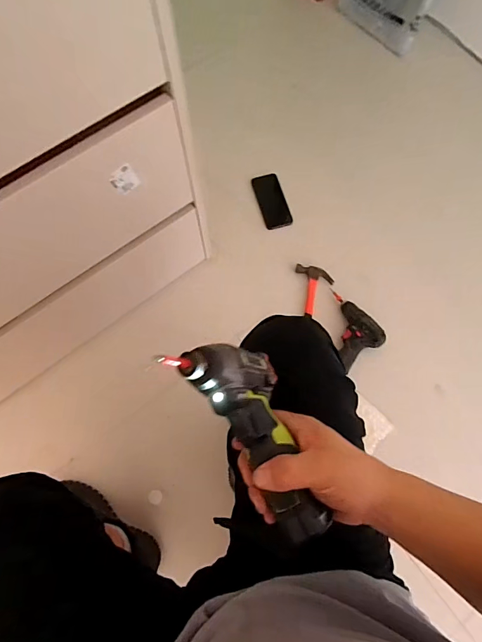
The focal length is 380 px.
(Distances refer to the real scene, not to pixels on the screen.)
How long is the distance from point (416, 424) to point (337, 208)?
2.102ft

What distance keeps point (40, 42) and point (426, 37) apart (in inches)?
54.10

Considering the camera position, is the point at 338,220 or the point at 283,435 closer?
the point at 283,435

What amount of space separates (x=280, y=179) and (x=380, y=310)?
50.1 cm

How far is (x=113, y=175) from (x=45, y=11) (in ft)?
0.833

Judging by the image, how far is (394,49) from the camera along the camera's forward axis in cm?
142.9

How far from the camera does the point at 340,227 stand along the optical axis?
3.545 feet

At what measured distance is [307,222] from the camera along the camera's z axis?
111.3 cm

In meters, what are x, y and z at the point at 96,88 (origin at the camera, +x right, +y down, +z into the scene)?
(-0.250, -0.405, 0.665)

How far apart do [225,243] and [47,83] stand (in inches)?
23.10

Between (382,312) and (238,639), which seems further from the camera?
(382,312)

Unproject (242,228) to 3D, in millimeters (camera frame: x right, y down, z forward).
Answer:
(5, -275, 1129)

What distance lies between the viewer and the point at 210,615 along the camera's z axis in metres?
0.428

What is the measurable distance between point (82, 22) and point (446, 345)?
3.296 ft

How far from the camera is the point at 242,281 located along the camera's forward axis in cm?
106.9

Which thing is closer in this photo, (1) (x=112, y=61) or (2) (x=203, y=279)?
(1) (x=112, y=61)

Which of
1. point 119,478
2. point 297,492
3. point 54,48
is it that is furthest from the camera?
point 119,478

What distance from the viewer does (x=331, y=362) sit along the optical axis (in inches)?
20.00

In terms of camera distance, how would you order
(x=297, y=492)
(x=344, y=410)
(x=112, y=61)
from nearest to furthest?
(x=297, y=492) → (x=344, y=410) → (x=112, y=61)

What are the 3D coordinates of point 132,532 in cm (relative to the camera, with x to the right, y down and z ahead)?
(-23.7, 46.5, 84.0)

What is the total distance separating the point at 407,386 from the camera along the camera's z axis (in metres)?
1.043

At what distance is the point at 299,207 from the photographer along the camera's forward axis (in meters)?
1.134

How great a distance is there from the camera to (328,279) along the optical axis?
1047mm
